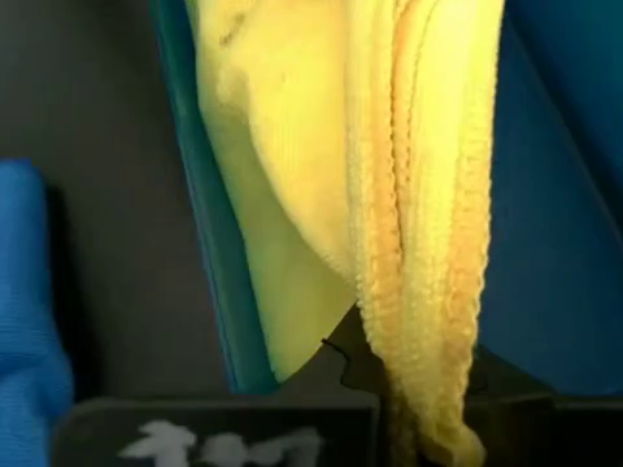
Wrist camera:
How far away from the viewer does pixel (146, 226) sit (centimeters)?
19.0 centimeters
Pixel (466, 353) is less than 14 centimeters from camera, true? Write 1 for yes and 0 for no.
1
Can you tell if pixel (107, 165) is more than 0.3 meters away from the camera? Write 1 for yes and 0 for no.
0
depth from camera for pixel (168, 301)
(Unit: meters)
0.180 meters
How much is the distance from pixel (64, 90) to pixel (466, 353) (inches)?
8.6 inches
